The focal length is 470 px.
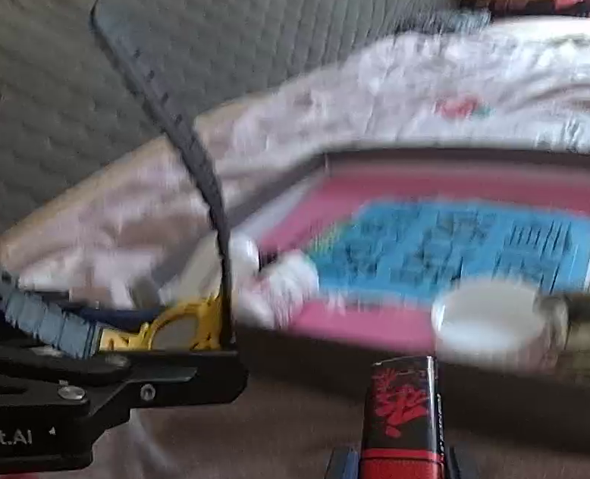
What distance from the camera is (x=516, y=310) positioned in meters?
0.175

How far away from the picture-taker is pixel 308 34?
43.83 inches

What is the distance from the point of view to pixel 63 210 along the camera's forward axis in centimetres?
58.3

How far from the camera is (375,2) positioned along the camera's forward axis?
4.297ft

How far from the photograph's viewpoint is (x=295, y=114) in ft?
2.235

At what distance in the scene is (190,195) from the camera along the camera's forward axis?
47.5 cm

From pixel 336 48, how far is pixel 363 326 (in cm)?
112.4

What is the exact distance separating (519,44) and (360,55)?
0.336 meters

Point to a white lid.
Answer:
(488, 323)

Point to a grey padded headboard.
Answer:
(219,16)

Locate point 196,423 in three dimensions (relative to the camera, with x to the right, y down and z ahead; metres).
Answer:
(-0.048, 0.081, 0.200)

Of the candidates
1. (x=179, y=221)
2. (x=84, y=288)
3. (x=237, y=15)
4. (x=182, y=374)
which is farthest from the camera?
(x=237, y=15)

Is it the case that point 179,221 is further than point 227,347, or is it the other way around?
point 179,221

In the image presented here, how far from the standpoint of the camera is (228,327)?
0.528 feet

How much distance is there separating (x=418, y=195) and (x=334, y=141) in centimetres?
20.9

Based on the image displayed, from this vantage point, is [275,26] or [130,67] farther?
[275,26]

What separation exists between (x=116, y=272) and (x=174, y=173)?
0.239m

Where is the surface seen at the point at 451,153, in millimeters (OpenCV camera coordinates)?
(119, -71, 349)

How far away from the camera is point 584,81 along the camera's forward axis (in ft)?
1.742
